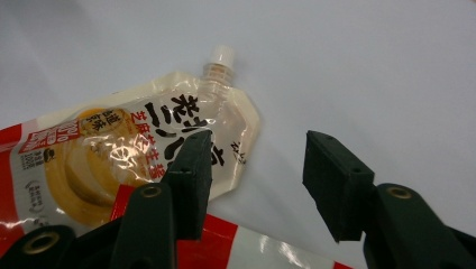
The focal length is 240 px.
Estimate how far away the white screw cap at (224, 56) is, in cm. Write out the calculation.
Real size ≈ 1.5 cm
Edge pixels: (212, 51), (232, 59)
Size in the image = √((232 − 212)² + (59 − 51)²) = 22 px
Distance = focal length × real size ÷ size in the image = 240 × 1.5 ÷ 22 = 16.4 cm
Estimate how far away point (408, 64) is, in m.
0.20
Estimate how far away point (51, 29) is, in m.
0.20
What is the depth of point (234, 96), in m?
0.17
